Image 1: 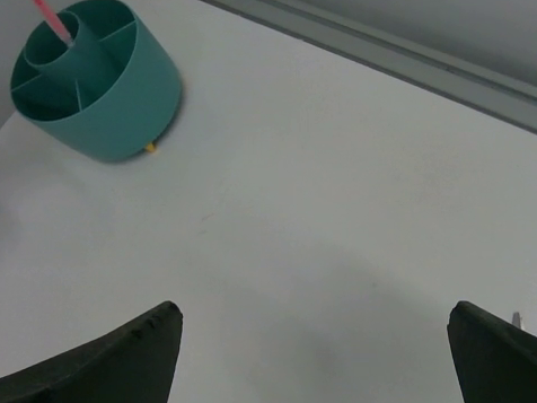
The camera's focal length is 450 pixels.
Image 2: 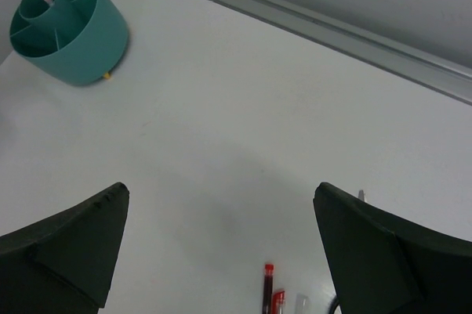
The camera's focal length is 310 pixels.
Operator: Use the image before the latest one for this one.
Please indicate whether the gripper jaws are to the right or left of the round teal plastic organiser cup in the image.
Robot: Right
